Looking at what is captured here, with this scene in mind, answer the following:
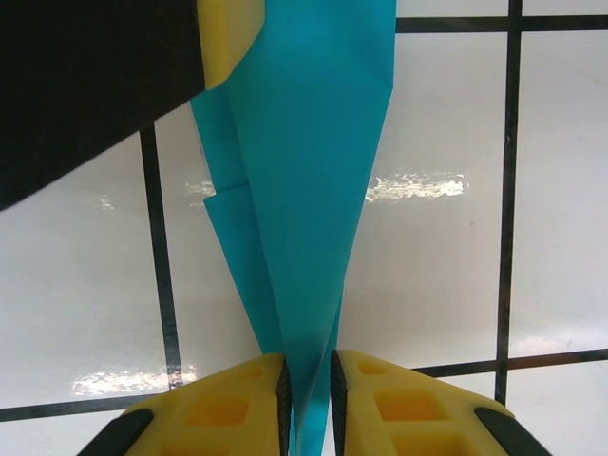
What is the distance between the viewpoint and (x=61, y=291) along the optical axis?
0.101 metres

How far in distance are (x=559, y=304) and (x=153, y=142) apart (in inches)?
5.08

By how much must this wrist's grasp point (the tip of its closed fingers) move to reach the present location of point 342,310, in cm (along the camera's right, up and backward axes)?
(0.9, 1.2, -1.7)

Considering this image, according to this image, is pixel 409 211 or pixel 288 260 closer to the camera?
pixel 288 260

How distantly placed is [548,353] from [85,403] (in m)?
0.142

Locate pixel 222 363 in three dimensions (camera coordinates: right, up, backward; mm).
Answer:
(-24, -38, -109)

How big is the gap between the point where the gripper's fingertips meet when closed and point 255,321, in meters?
0.022

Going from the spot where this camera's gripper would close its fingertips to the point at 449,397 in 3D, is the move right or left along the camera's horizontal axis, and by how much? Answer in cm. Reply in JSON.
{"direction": "right", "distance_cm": 2.4}

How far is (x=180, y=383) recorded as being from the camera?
108mm

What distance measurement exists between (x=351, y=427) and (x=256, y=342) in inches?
2.02

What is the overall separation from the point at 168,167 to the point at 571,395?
145mm

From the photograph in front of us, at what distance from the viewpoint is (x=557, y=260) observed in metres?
0.114

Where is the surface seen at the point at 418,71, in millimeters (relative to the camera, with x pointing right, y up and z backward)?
(31, 43, -101)

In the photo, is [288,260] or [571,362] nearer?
[288,260]

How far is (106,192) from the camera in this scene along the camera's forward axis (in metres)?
0.098

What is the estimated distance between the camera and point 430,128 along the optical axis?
10.4cm

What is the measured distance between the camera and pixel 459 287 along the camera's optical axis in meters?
0.112

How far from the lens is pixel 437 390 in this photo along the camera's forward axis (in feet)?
0.224

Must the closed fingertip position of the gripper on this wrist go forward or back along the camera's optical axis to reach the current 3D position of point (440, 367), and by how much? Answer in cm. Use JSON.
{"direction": "forward", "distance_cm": 2.3}

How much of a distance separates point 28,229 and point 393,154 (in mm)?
100

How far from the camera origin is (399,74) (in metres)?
0.100

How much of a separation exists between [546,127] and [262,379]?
0.103 m

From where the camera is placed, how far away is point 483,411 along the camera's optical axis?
6.1 cm

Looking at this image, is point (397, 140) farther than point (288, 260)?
Yes

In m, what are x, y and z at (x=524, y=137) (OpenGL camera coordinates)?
(0.063, 0.027, -0.107)
